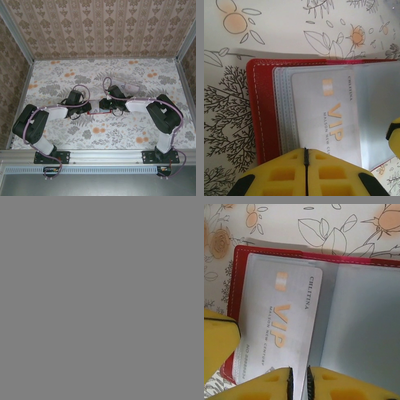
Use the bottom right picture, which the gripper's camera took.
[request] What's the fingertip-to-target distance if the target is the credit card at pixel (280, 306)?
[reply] Roughly 4.6 cm.
